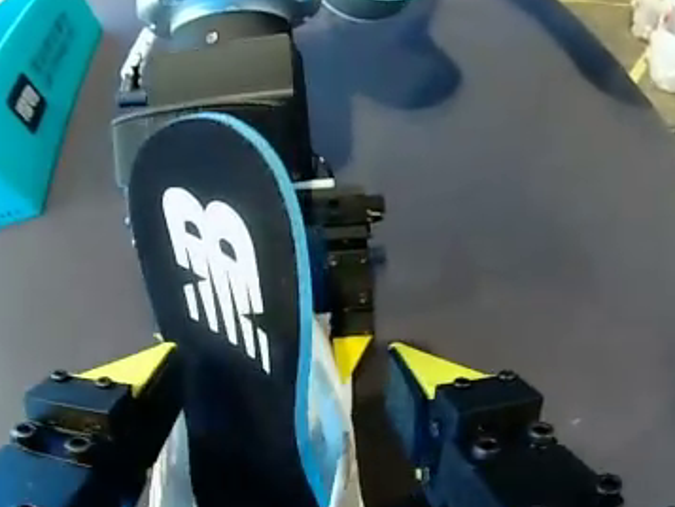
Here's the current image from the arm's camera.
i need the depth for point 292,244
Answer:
It's 10.8 centimetres away.
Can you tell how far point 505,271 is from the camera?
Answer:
About 25.8 centimetres.
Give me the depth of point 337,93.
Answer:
About 34.4 centimetres.
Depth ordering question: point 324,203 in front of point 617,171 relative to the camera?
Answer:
yes
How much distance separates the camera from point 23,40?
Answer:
Looks like 29.4 centimetres.
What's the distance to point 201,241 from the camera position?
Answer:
11.8 centimetres or so.
